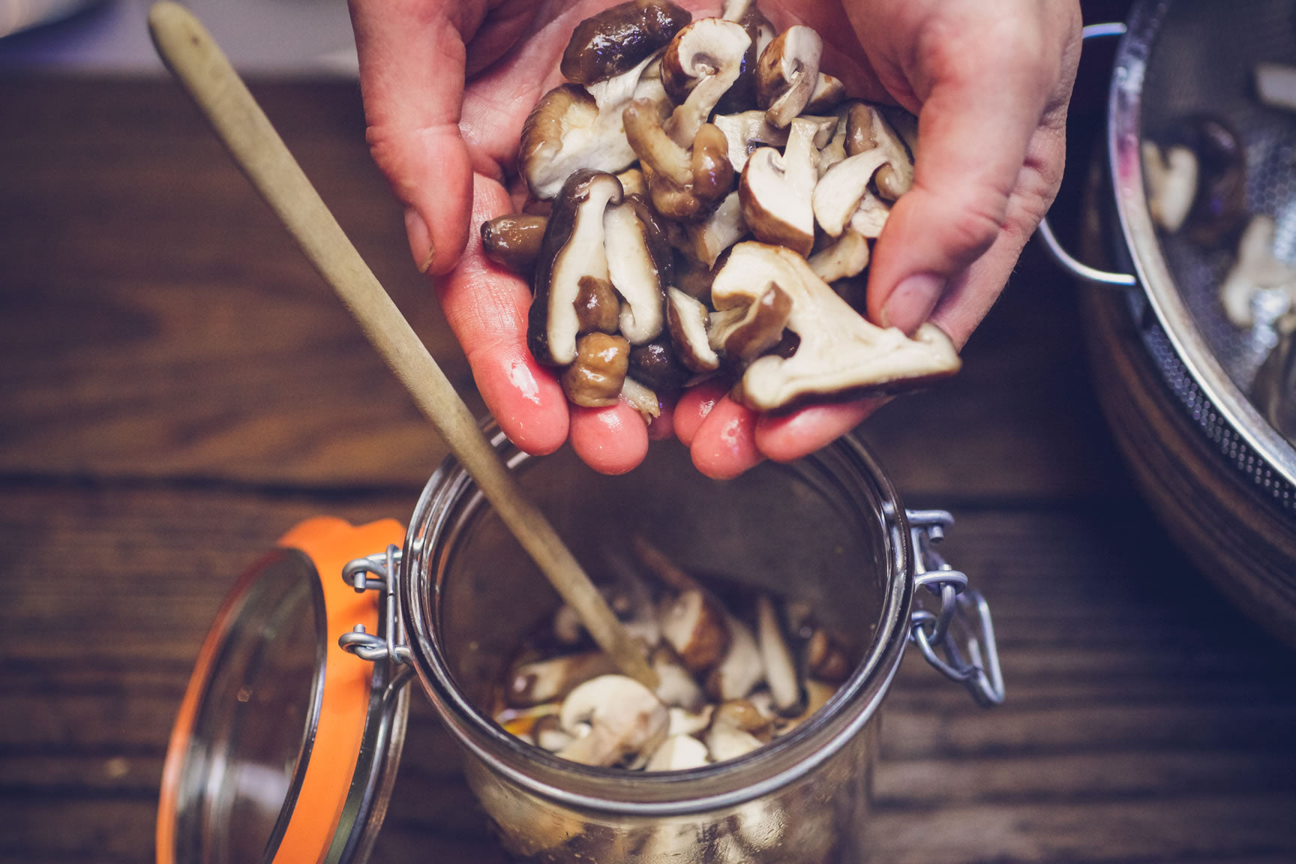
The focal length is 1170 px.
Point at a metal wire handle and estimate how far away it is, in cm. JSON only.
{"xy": [1046, 227], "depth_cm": 29.2}
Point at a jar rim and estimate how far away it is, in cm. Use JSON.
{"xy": [657, 785], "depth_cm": 21.5}
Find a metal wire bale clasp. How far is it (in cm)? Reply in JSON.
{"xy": [952, 616], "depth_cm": 24.4}
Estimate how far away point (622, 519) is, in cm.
30.4
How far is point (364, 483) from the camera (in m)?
0.36
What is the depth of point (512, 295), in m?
0.27
